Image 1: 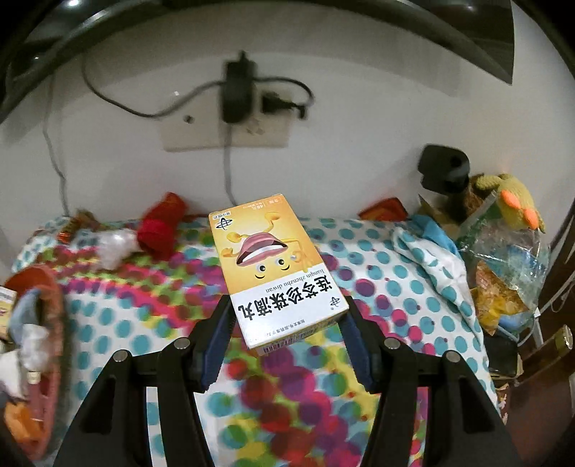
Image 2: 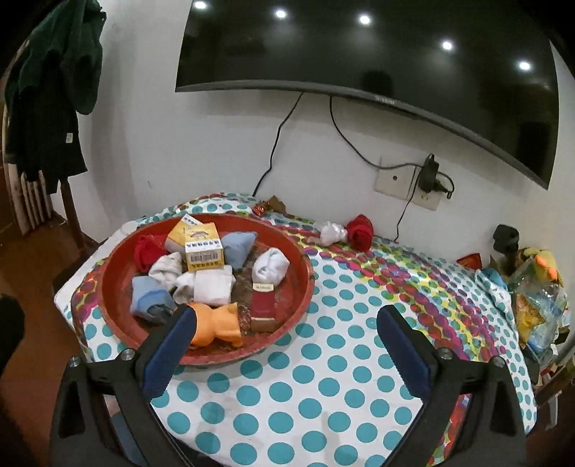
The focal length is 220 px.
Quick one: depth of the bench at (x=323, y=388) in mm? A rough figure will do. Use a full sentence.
The bench at (x=323, y=388) has a depth from the camera of 205 millimeters.
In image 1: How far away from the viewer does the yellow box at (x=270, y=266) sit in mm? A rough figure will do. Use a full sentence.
From where the picture was taken, the yellow box at (x=270, y=266) is about 107 millimeters away.
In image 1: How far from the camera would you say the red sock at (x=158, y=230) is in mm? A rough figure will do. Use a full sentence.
Along the camera's viewing axis, the red sock at (x=158, y=230) is 244 millimeters out.
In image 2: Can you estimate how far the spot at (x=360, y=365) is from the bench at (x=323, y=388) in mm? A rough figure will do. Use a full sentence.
The real-world distance between the bench at (x=323, y=388) and the spot at (x=360, y=365) is approximately 59 millimeters.
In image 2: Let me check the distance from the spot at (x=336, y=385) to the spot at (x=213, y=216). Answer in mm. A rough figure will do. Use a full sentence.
The spot at (x=336, y=385) and the spot at (x=213, y=216) are 376 millimeters apart.
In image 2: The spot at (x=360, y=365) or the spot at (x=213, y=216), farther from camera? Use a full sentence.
When the spot at (x=360, y=365) and the spot at (x=213, y=216) are compared by camera distance, the farther is the spot at (x=213, y=216).
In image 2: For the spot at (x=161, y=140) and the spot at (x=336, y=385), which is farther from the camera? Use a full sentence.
Ranking the spot at (x=161, y=140) and the spot at (x=336, y=385) by depth, the farther comes out as the spot at (x=161, y=140).
